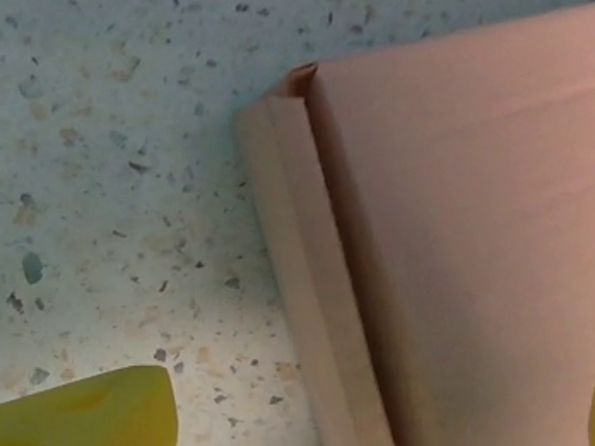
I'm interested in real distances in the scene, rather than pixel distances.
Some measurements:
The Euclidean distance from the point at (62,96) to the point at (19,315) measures 4cm.
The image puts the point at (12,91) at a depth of 13cm.
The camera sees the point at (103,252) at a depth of 13cm.
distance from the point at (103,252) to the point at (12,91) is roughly 3cm
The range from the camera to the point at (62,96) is 13cm.
